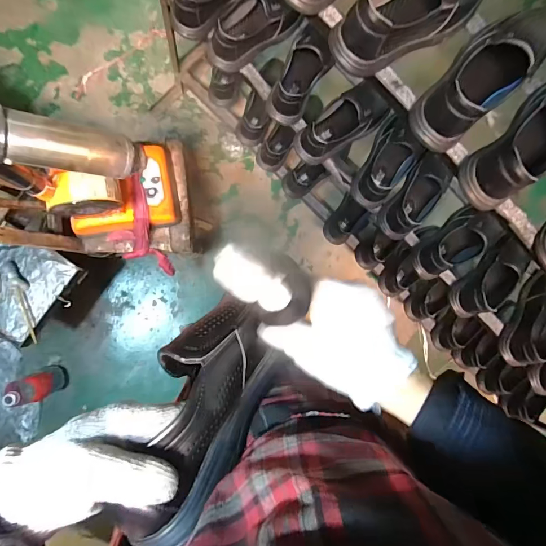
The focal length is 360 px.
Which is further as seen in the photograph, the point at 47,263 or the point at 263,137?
the point at 263,137

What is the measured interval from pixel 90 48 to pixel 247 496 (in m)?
1.473

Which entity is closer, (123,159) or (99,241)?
(123,159)

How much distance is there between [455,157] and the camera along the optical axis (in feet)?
1.867

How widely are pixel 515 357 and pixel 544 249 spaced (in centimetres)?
45.7

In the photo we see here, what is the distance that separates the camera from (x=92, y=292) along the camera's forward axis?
1.156m

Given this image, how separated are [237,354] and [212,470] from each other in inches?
3.45

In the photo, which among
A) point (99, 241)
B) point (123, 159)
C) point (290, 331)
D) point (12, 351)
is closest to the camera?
point (290, 331)

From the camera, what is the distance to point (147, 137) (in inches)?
49.90

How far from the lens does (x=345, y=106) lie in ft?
2.825

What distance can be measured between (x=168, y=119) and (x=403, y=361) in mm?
1238

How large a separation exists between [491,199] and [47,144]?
24.06 inches

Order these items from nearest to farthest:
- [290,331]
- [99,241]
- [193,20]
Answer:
[290,331] → [193,20] → [99,241]

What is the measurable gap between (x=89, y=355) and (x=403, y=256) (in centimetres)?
105.2

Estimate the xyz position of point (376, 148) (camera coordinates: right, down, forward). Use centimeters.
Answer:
(24.8, -30.0, 86.6)

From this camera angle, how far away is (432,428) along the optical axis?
26.1 centimetres

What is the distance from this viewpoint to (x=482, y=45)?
0.506 m

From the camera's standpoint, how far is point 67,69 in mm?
1211

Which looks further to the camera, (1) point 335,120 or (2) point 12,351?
(2) point 12,351

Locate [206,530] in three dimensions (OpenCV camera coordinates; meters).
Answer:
(-0.041, 0.158, 0.224)

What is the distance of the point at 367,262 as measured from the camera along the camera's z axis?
1168mm

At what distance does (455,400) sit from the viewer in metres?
0.265

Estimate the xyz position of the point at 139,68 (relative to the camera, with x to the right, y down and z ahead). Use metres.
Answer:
(-0.459, -0.700, 1.238)
